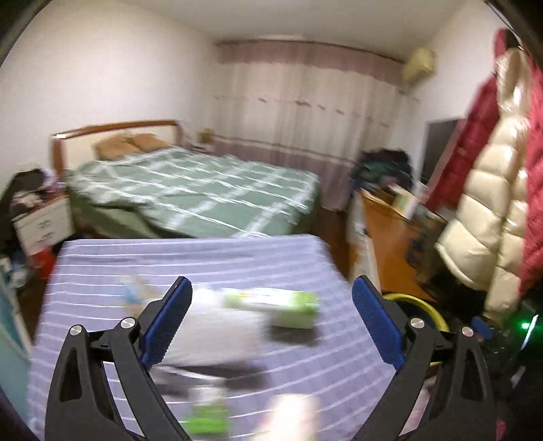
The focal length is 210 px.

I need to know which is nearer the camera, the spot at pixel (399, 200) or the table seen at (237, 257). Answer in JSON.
{"result": "table seen at (237, 257)"}

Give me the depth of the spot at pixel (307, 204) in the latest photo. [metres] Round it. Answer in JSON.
{"result_m": 1.5}

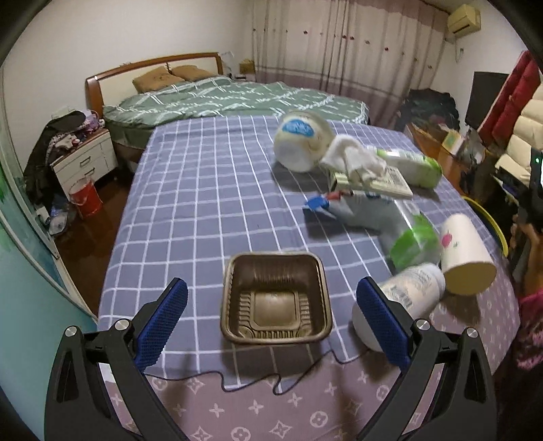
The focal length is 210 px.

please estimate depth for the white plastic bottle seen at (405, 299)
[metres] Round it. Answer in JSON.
{"result_m": 0.1}

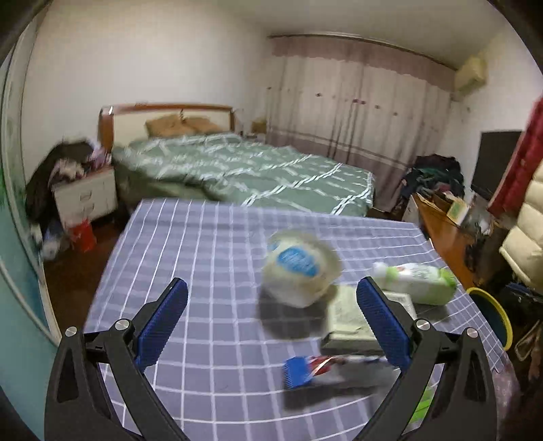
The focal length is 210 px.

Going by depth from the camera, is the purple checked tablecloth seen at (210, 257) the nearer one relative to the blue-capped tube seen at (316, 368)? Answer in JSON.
{"result": false}

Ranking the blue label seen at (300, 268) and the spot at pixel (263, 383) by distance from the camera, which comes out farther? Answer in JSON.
{"result": "blue label seen at (300, 268)"}

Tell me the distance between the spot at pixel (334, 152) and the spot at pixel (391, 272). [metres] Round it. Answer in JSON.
{"result_m": 3.0}

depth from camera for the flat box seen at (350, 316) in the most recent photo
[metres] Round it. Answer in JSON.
{"result_m": 0.2}

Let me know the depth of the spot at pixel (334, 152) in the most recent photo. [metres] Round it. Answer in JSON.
{"result_m": 2.9}

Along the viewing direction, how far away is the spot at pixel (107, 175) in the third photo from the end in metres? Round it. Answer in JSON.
{"result_m": 1.4}

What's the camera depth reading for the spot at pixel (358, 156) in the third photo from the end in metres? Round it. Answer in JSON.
{"result_m": 2.7}

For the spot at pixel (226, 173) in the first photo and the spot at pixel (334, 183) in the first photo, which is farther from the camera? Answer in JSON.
{"result": "spot at pixel (334, 183) in the first photo"}

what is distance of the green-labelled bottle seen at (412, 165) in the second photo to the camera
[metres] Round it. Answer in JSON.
{"result_m": 0.3}

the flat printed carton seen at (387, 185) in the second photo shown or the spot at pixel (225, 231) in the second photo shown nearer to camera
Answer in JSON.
{"result": "spot at pixel (225, 231) in the second photo shown"}

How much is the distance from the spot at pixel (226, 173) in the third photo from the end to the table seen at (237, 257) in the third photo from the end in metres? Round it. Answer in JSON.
{"result_m": 1.5}

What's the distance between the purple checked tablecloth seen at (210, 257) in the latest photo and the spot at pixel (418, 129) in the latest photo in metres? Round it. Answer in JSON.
{"result_m": 3.2}

